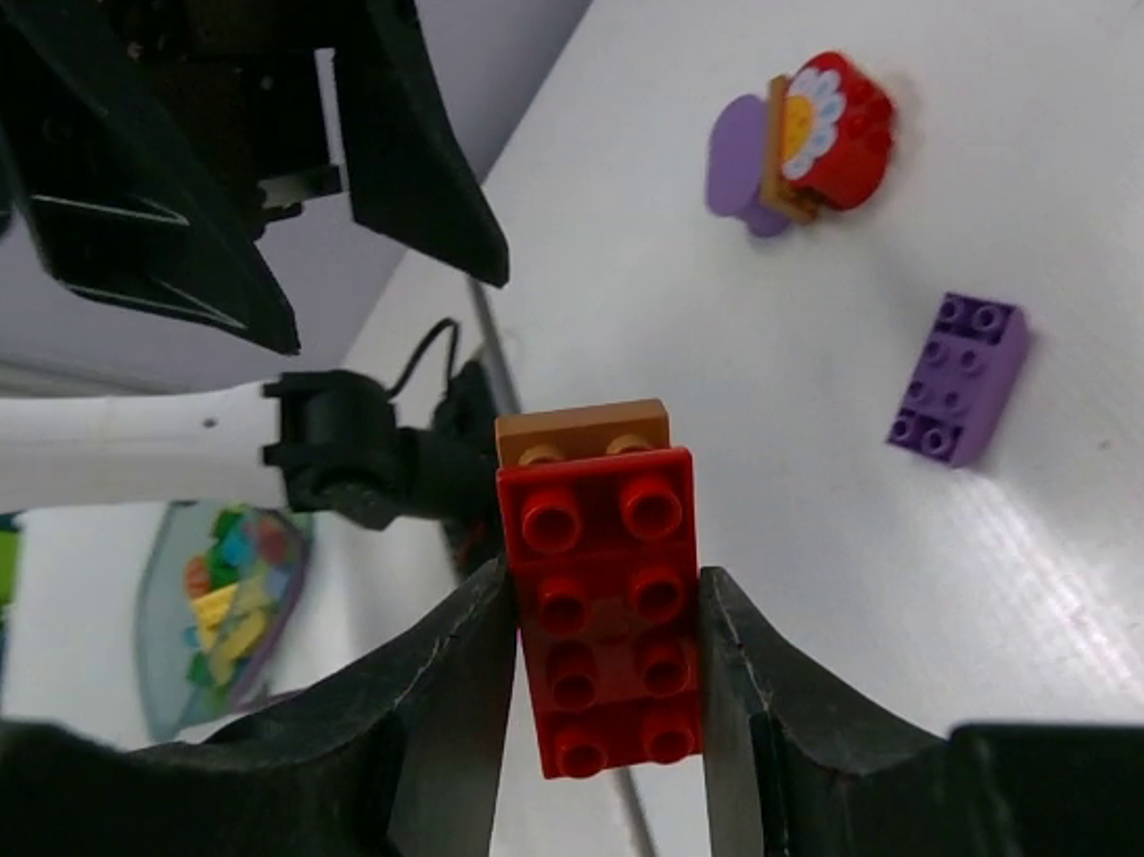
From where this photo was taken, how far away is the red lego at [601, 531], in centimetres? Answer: about 13.5 centimetres
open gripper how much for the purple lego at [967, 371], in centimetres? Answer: about 3.4 centimetres
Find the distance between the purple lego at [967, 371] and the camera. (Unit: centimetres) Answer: about 29.8 centimetres
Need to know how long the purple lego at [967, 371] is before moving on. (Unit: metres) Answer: about 0.060 metres
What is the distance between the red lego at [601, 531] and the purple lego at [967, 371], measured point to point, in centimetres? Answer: about 21.1 centimetres
